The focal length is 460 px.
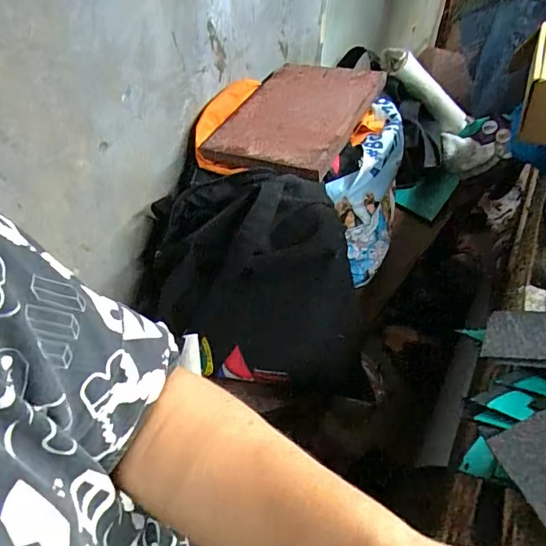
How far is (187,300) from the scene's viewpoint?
56.8 centimetres

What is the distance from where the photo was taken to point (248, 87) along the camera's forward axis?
2.326 ft

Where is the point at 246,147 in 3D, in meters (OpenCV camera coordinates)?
(-0.036, -0.170, 0.616)

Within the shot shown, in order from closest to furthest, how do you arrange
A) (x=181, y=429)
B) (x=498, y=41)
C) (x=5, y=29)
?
(x=181, y=429), (x=5, y=29), (x=498, y=41)

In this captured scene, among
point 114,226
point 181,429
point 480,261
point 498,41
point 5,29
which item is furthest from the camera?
point 480,261

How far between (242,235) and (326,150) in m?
0.17

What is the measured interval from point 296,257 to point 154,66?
288 mm

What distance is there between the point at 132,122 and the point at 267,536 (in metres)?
0.49

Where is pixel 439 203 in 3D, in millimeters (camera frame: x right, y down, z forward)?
(305, -127, 840)

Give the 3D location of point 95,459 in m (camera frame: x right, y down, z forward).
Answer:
(-0.098, 0.103, 0.257)

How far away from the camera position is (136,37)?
51.7 centimetres

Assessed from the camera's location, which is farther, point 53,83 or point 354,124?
point 354,124

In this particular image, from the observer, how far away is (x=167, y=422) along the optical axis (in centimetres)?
27.5

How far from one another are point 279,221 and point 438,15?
1.54 metres

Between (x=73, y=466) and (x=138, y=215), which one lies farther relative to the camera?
(x=138, y=215)

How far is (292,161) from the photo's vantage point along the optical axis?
0.59 m

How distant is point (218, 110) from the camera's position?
673 millimetres

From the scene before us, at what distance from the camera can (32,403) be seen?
0.684 ft

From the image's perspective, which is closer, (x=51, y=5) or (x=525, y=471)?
(x=525, y=471)

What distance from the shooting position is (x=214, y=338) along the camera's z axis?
582 mm

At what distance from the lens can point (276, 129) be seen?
643 millimetres

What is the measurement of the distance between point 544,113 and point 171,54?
0.44m

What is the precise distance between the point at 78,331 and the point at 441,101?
33.92 inches
